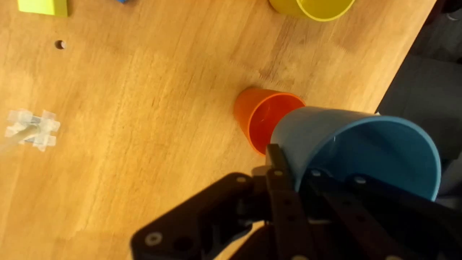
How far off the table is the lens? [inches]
13.1 inches

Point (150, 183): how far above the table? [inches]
0.0 inches

